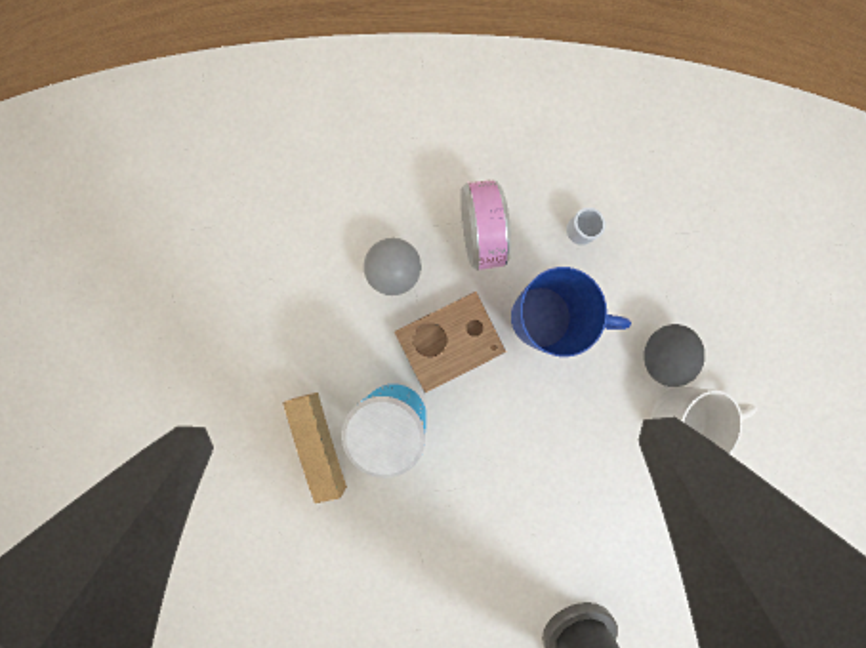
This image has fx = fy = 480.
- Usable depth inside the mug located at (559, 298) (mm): 90
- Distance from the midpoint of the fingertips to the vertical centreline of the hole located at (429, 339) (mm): 24
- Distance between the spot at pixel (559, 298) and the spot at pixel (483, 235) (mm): 128
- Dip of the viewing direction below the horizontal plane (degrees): 88
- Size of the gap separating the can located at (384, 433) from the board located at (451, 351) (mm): 7
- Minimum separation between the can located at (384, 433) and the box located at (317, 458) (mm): 38
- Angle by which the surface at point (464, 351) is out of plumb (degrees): 90
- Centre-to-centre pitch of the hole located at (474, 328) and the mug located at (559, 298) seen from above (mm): 72
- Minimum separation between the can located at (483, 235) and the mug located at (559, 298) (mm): 28
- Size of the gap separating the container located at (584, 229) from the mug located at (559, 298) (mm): 54
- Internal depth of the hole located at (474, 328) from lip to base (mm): 13
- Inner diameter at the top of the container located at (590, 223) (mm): 28
